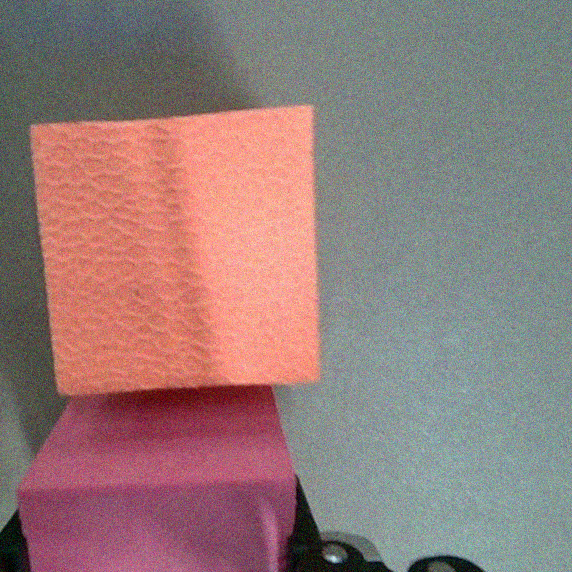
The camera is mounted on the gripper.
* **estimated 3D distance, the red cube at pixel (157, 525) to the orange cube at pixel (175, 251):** 61 millimetres
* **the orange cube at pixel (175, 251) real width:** 58 millimetres
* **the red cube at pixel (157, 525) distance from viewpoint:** 127 millimetres
